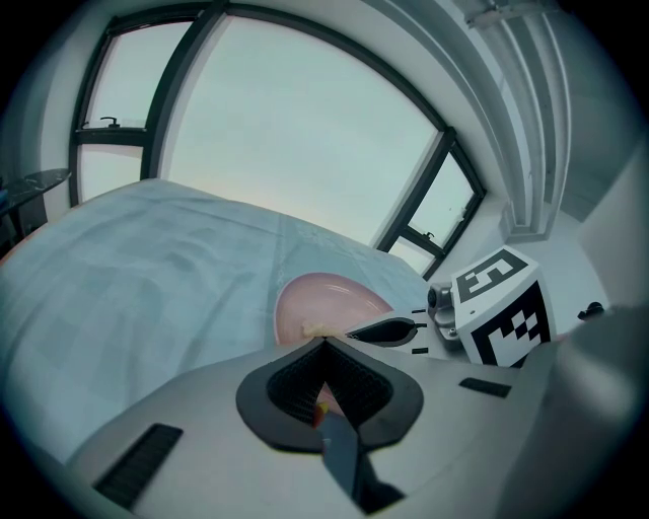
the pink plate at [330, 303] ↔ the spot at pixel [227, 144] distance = 37.2 inches
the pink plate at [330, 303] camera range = 11.1 inches
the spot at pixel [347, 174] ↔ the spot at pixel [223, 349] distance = 38.7 inches
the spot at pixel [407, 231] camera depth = 44.3 inches
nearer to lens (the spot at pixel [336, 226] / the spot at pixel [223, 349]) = the spot at pixel [223, 349]
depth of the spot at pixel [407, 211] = 38.9 inches
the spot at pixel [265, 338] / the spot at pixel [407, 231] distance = 49.2 inches
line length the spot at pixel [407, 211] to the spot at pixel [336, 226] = 20.7 inches
